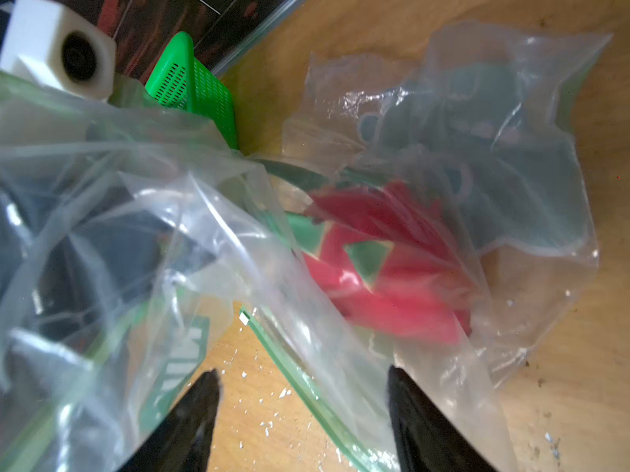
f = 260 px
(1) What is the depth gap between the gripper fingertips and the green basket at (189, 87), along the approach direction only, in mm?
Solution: 314
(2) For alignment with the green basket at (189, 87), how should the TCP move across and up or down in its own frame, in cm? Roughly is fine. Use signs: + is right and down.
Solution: -14, -9
